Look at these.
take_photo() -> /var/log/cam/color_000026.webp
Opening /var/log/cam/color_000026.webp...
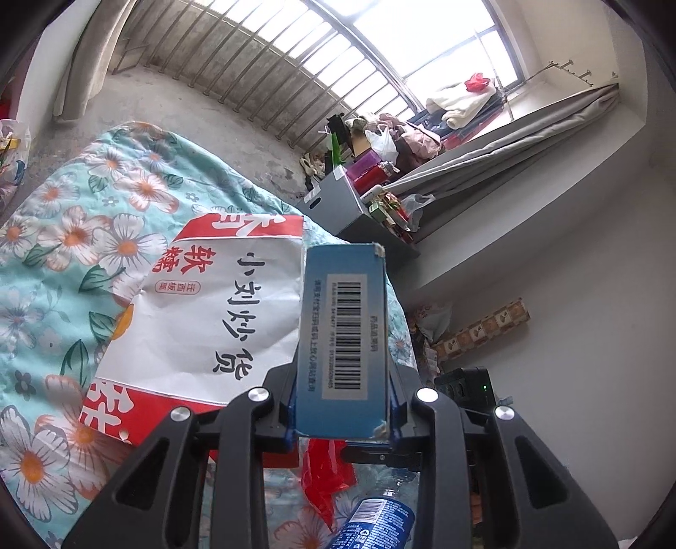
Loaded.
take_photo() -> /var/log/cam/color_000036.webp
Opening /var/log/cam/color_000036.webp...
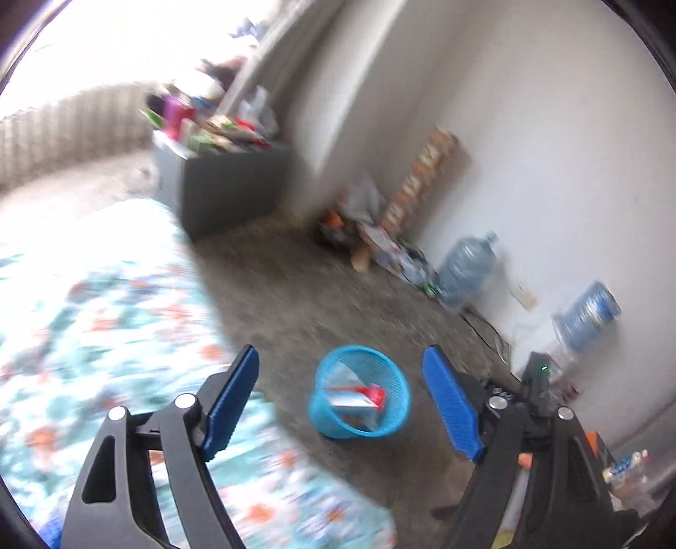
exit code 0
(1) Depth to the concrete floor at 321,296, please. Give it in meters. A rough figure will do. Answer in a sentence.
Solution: Along the camera's viewing axis, the concrete floor at 321,296 is 1.1 meters out.
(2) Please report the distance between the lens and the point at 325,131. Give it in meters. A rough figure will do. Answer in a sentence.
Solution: The point at 325,131 lies at roughly 1.1 meters from the camera.
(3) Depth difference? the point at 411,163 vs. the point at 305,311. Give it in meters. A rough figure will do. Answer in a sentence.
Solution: The camera's distance to the point at 411,163 is greater than its distance to the point at 305,311 by 0.4 meters.
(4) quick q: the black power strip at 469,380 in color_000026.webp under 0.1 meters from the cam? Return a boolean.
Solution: false
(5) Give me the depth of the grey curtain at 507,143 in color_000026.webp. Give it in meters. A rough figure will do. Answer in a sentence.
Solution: The estimated depth of the grey curtain at 507,143 in color_000026.webp from the camera is 1.0 meters.
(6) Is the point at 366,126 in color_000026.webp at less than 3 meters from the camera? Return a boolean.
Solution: true
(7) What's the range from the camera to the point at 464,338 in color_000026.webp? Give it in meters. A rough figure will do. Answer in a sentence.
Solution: From the lens, the point at 464,338 in color_000026.webp is about 1.5 meters away.
